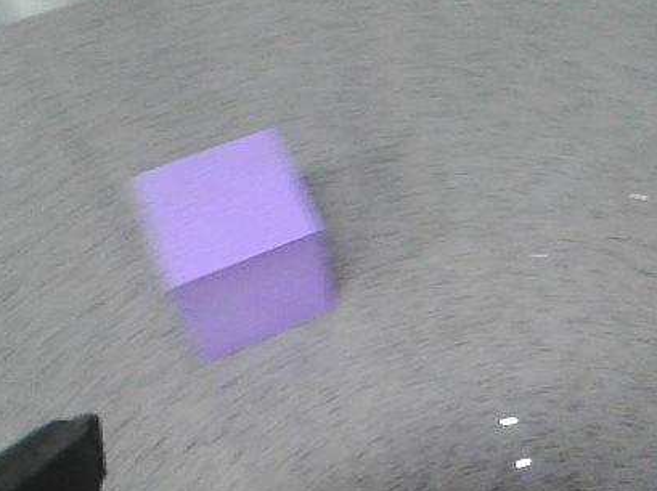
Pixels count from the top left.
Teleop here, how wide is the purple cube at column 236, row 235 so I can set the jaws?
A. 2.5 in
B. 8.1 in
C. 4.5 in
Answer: A
